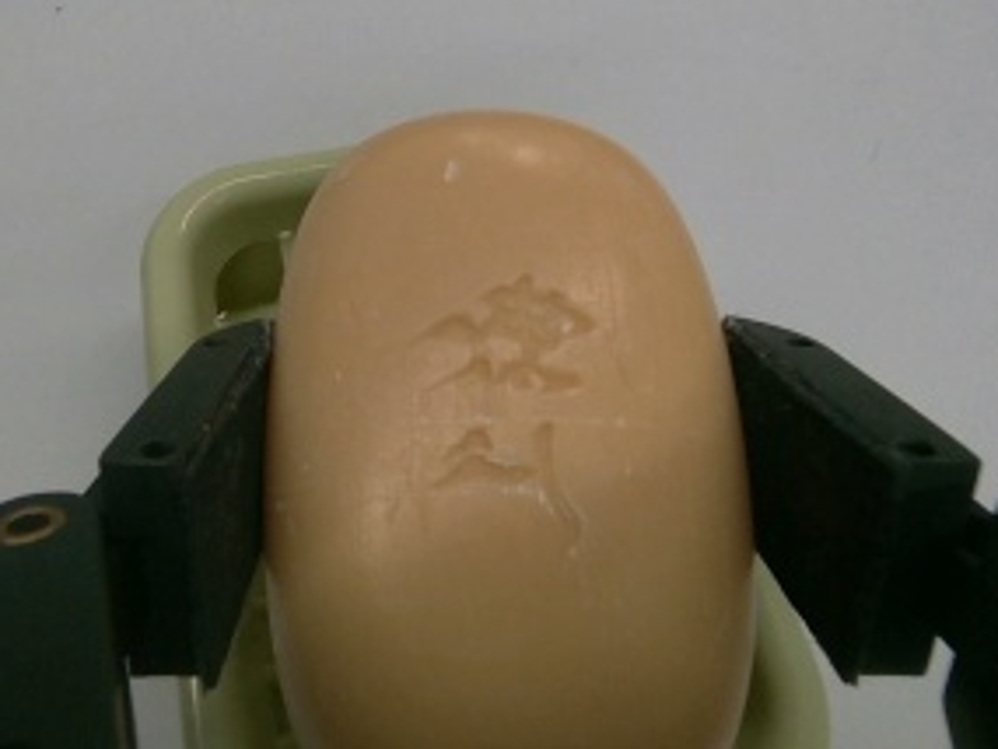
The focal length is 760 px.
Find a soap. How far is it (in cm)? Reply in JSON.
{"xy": [509, 593], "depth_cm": 7.2}
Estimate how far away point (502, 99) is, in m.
0.190
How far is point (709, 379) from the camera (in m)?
0.086
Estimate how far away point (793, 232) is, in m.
0.174
